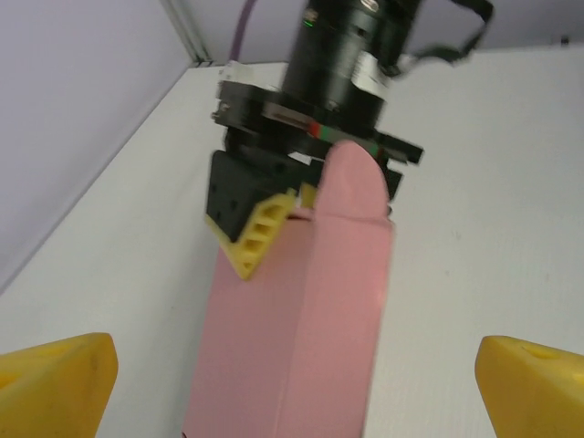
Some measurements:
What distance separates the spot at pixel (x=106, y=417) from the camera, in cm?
33.6 cm

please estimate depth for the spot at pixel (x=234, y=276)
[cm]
20.0 cm

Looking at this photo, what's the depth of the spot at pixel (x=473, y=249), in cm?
33.1 cm

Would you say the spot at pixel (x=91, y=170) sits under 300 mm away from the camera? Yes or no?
No

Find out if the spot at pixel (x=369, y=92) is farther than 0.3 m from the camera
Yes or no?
No

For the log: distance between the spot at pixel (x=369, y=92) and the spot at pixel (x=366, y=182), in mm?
58 mm

